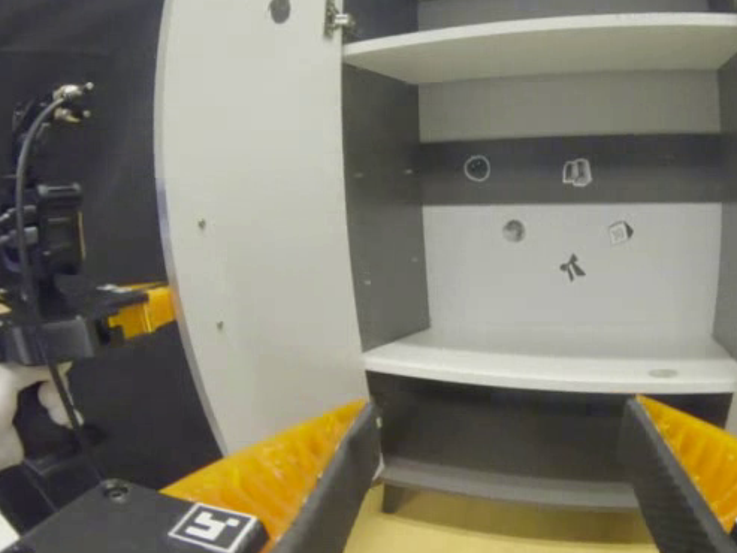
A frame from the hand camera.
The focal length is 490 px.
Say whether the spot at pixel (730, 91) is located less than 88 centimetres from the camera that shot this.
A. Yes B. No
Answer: A.
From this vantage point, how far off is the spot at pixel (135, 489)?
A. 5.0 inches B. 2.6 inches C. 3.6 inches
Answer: C.
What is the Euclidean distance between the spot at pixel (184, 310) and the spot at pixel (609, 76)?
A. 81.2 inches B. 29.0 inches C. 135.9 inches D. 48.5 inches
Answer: B.
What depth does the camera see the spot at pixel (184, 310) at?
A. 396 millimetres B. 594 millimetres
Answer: A.
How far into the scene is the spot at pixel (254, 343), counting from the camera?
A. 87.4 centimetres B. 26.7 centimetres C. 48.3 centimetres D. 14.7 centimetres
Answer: C.
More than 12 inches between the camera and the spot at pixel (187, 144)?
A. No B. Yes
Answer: B.
